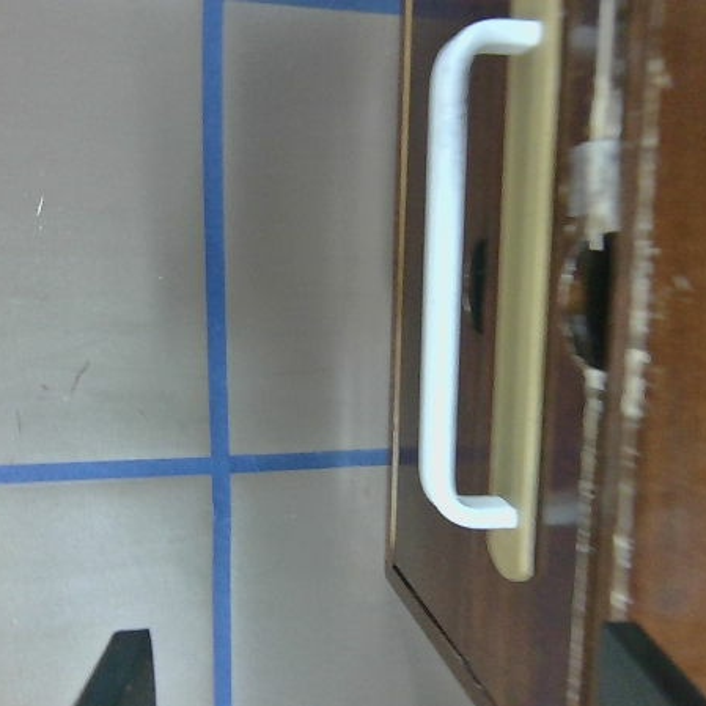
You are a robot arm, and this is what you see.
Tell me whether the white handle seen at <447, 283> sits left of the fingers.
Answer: No.
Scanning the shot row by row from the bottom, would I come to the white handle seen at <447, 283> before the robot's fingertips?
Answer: No.
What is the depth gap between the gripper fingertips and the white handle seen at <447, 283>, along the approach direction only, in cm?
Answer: 8.7 cm.
